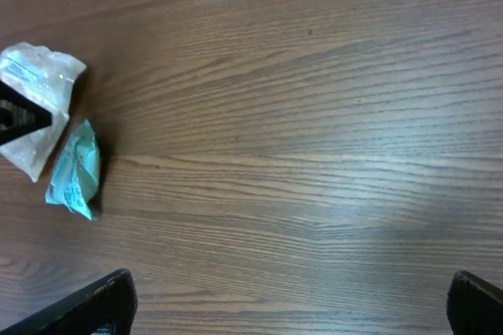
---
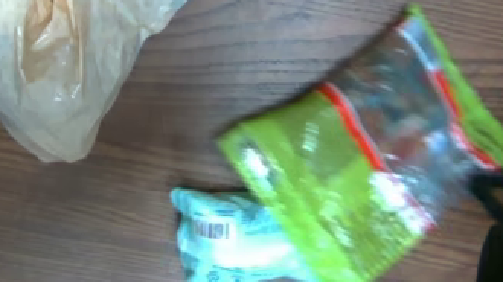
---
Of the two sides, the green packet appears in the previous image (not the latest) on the left.
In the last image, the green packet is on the right.
